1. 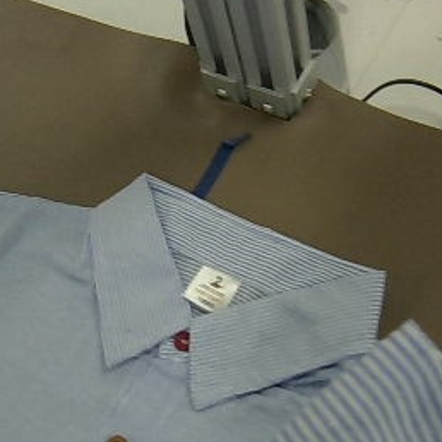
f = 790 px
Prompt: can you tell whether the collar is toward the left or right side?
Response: Right

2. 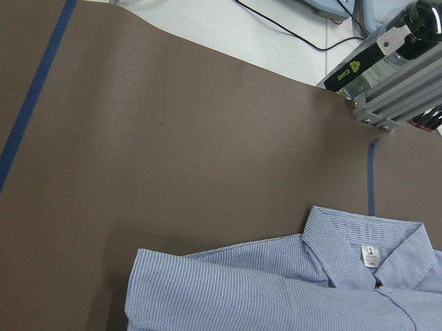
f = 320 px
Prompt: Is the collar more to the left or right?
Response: Right

